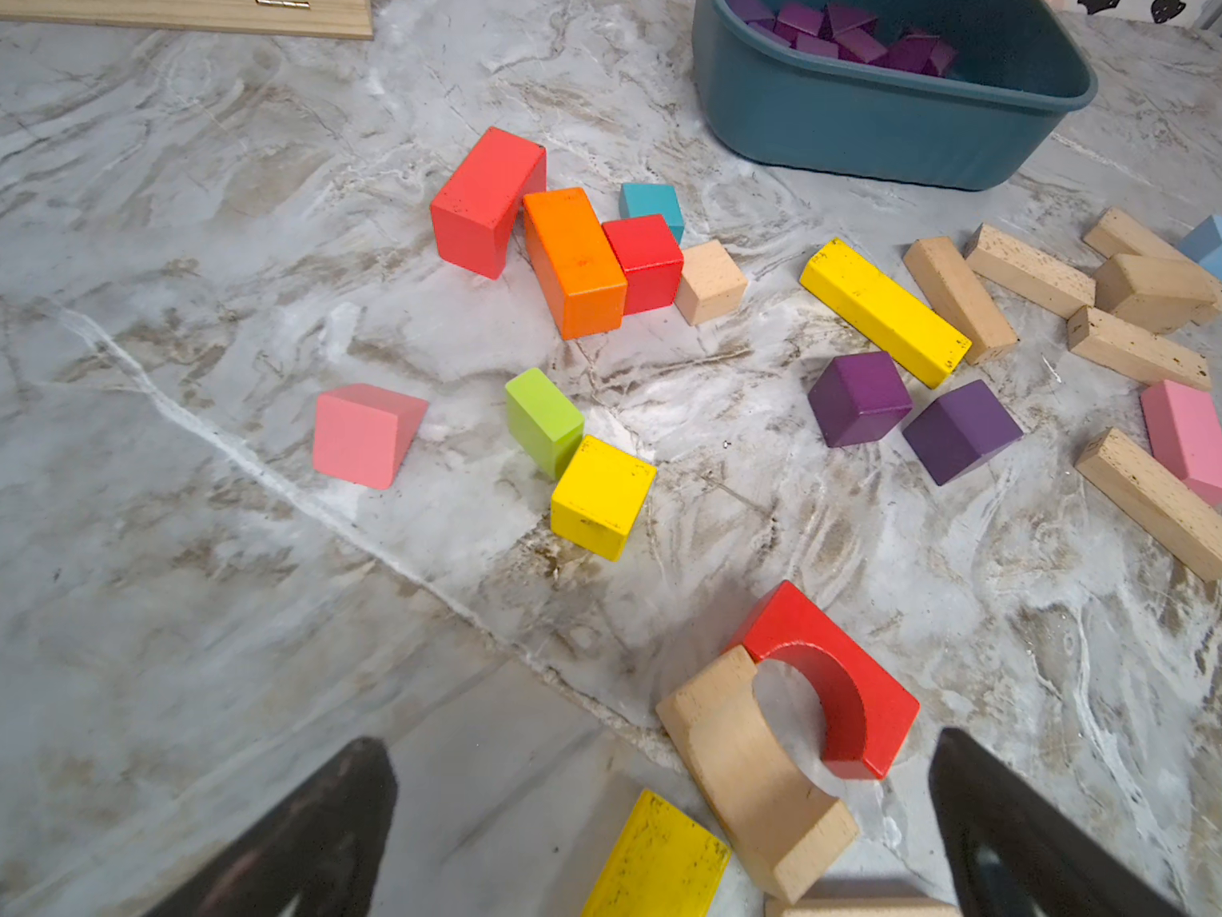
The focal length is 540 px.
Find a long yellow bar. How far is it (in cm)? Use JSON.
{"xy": [883, 311], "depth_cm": 27.6}
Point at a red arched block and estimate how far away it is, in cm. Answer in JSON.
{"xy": [485, 199], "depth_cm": 23.7}
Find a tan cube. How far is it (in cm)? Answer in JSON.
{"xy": [710, 281], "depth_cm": 25.6}
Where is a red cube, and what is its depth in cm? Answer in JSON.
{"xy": [644, 261], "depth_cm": 24.0}
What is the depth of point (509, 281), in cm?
25.7
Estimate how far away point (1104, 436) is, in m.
0.271
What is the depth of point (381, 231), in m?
0.255
